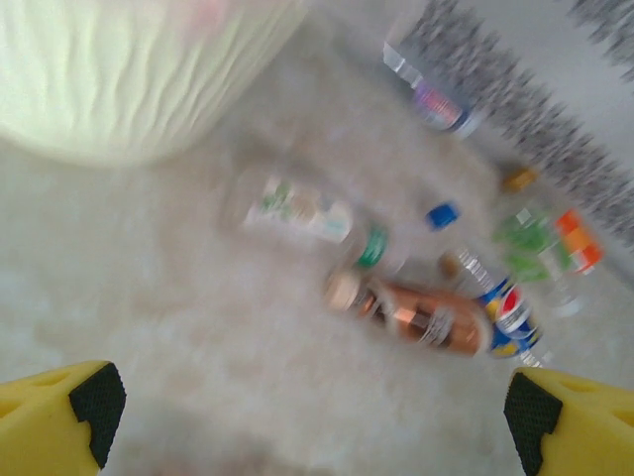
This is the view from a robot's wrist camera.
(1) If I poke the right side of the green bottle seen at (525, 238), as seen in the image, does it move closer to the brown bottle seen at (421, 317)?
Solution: yes
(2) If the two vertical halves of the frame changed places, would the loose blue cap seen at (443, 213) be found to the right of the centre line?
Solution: no
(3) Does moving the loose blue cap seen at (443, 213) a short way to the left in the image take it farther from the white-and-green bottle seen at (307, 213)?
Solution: no
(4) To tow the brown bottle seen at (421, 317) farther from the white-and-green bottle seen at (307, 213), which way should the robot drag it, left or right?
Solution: right
